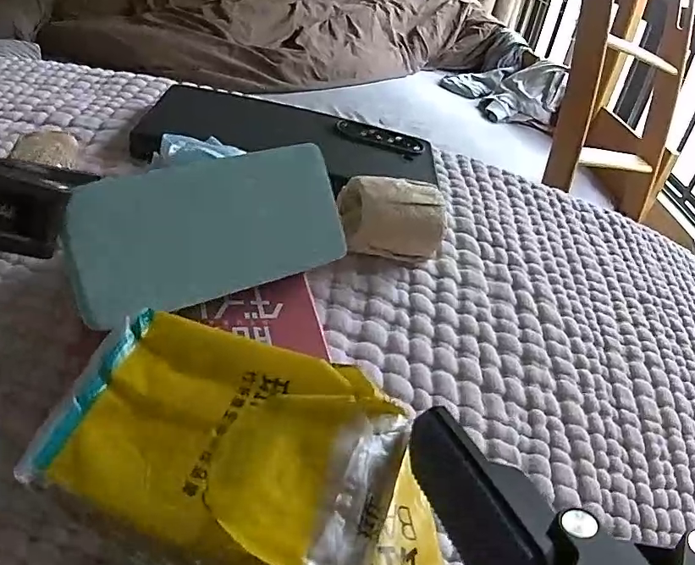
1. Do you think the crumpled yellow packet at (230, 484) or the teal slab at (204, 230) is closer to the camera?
crumpled yellow packet
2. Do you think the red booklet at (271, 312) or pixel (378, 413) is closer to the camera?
pixel (378, 413)
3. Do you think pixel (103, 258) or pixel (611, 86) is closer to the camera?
pixel (103, 258)
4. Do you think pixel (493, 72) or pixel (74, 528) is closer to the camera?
pixel (74, 528)
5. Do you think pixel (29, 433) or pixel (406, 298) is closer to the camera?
pixel (29, 433)
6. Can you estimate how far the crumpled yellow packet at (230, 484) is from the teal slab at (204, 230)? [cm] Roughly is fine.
8
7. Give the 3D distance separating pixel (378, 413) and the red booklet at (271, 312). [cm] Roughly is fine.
6
